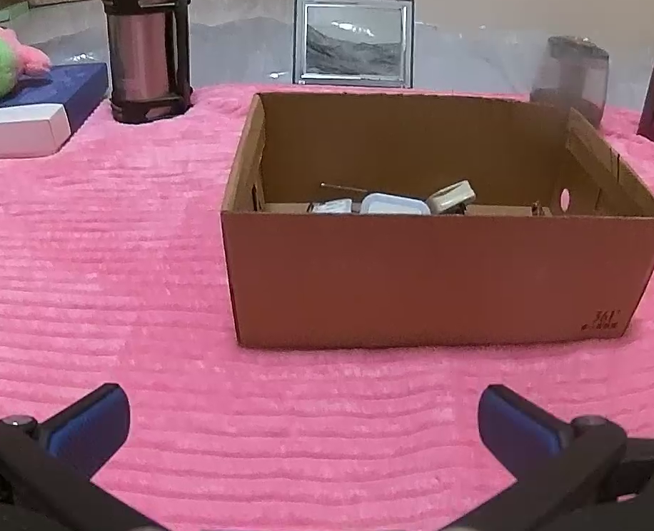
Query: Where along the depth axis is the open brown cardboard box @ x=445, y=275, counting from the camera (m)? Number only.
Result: 0.364
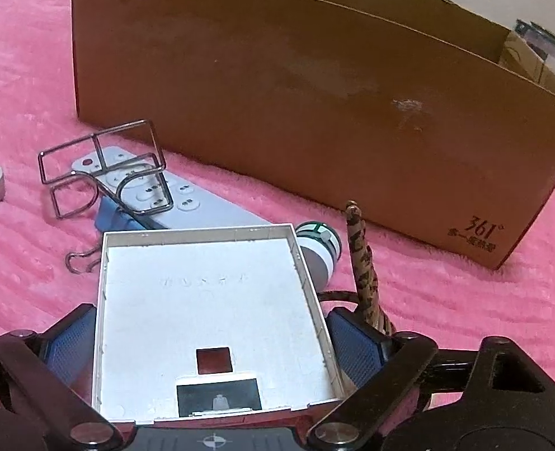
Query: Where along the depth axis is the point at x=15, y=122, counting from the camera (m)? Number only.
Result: 0.258
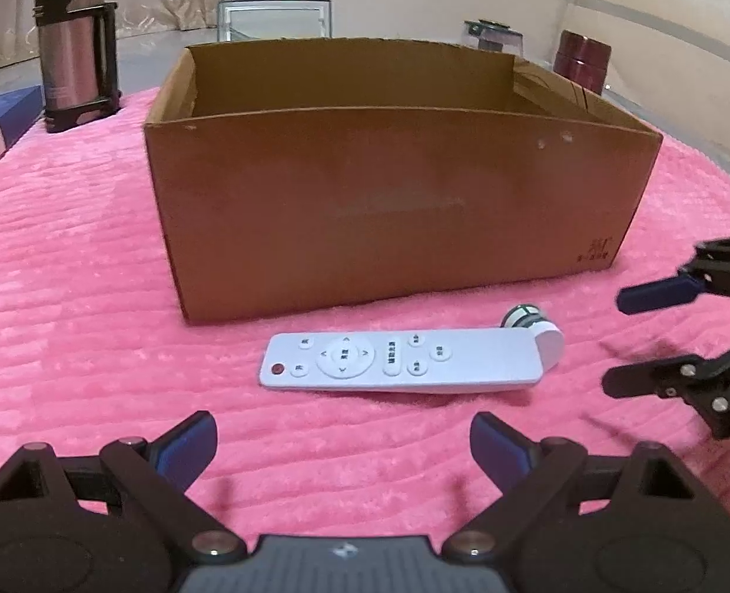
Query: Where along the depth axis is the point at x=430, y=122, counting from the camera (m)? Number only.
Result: 0.201
